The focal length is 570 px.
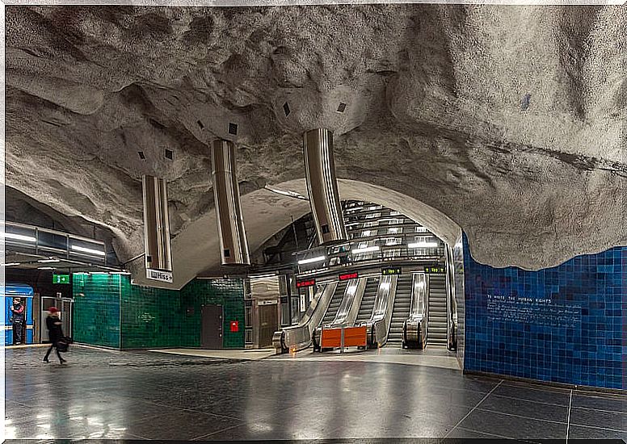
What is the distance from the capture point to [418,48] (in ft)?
17.9

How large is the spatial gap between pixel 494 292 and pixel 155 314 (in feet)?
39.4

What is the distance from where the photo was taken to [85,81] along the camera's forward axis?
5.95 metres

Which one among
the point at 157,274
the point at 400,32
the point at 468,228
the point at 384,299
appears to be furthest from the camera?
the point at 384,299

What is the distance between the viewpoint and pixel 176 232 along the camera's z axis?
11984 millimetres

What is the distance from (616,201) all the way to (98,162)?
757cm

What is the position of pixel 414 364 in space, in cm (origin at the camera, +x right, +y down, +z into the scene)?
(189, 266, 1059)

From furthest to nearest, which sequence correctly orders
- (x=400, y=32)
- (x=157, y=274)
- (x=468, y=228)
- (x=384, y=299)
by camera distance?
(x=384, y=299) > (x=157, y=274) > (x=468, y=228) > (x=400, y=32)

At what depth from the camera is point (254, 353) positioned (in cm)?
1587

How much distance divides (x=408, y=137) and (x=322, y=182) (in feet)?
6.10

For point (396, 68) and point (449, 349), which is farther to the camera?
point (449, 349)

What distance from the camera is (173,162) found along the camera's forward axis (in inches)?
322

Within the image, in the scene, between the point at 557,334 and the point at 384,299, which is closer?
the point at 557,334

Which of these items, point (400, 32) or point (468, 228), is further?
point (468, 228)

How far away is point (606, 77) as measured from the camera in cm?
577

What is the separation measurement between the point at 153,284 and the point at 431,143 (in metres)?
11.8

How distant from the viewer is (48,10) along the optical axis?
4.70 meters

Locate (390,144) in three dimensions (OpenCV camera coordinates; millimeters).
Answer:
(1071, -1082, 7883)

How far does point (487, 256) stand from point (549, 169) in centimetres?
202

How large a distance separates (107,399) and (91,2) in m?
4.73

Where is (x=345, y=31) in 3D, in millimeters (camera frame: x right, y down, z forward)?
(296, -1771, 5266)

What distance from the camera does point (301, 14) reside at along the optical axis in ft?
16.4

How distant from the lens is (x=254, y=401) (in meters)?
6.83
